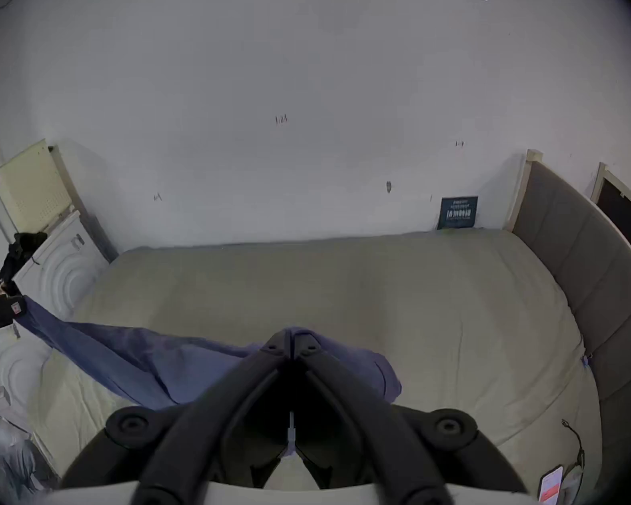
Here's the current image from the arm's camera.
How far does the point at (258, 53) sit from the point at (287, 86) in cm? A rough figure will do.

15 cm.

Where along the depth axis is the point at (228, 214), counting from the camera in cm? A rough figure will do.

88 cm.

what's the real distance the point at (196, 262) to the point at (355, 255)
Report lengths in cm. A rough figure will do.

65 cm.

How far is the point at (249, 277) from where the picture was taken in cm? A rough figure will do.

77 cm.

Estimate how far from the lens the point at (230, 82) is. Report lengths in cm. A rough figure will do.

55 cm.

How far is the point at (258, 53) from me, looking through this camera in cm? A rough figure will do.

49 cm.

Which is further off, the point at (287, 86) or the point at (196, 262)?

The point at (196, 262).

